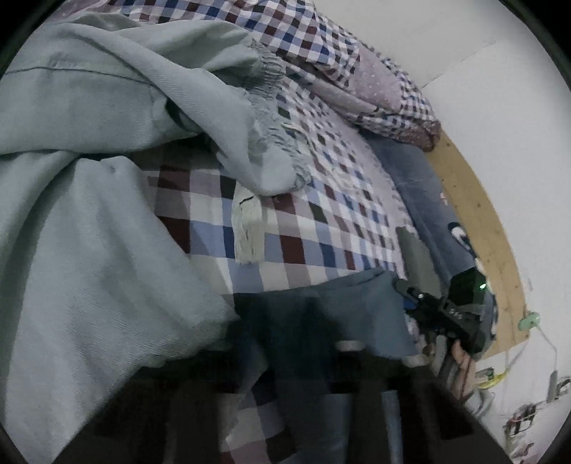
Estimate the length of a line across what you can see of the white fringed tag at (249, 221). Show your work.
Physical size ≈ 2.3 cm
Endpoints: (232, 223), (262, 220)
Size in pixels = sqrt((262 - 232)^2 + (223 - 220)^2) = 30 px
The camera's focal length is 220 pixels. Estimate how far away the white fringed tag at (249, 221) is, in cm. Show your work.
Distance = focal length * physical size / size in pixels = 220 * 2.3 / 30 = 16.9 cm
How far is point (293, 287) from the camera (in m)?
0.169
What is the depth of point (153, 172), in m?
0.131
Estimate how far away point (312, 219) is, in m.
0.221
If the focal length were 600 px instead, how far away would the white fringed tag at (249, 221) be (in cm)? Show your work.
Distance = focal length * physical size / size in pixels = 600 * 2.3 / 30 = 46.0 cm
